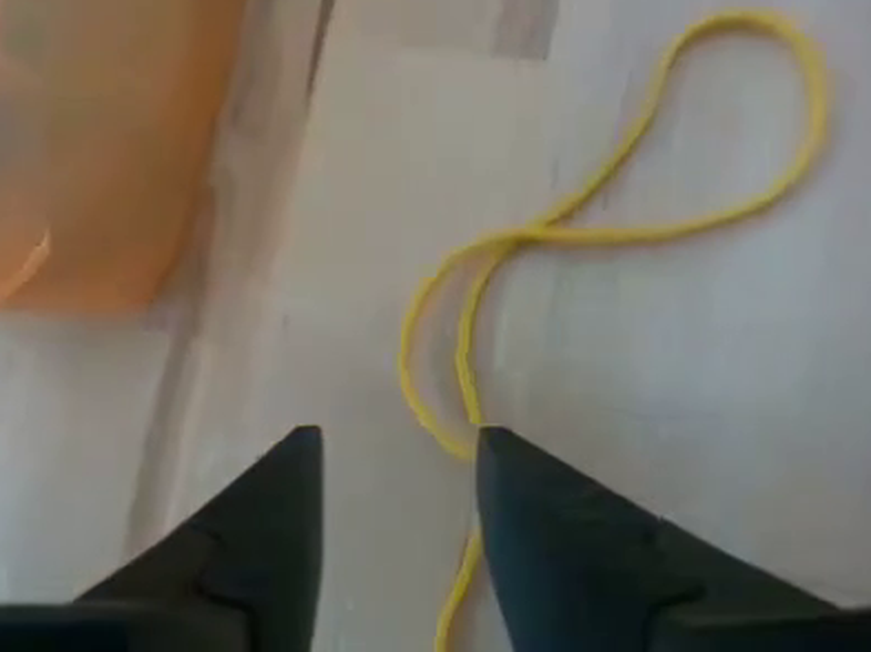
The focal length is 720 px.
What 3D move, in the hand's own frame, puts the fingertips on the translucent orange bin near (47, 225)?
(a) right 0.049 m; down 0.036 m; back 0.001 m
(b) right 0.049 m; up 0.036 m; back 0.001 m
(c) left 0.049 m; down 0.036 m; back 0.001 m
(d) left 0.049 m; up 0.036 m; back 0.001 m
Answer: d
